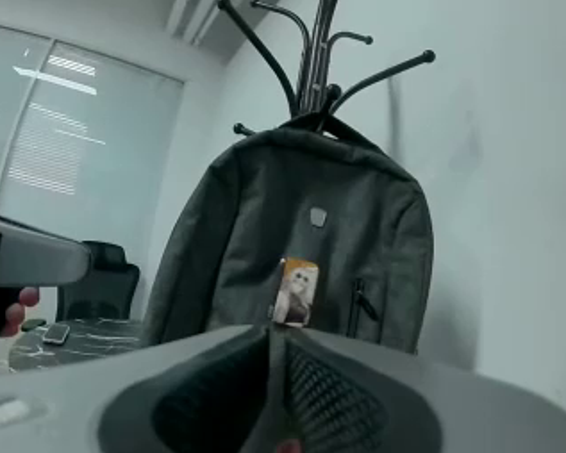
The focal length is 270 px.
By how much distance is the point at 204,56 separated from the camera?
6.906 ft

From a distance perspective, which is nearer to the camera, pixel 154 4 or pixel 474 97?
pixel 474 97

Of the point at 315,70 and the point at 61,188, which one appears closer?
the point at 315,70

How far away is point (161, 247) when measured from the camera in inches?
75.50

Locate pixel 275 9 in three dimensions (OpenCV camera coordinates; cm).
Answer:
(-1.5, -47.7, 48.3)

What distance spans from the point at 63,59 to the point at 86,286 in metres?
1.72

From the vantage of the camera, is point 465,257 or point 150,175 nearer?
point 465,257

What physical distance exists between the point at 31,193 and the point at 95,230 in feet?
1.75

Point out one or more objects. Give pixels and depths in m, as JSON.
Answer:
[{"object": "backpack", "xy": [306, 239], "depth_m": 0.321}]

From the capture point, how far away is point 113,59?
66.90 inches

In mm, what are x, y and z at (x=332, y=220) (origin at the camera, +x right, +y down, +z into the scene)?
(62, -7, 332)

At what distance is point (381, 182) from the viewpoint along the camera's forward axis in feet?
1.07

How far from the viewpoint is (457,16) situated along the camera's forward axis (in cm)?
44.5

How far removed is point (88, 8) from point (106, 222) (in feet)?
5.99

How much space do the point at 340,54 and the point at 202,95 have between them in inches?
66.28

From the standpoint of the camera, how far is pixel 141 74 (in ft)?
6.03

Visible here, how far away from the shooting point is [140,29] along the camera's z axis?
1.77 meters

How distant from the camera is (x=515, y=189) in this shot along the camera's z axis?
356mm
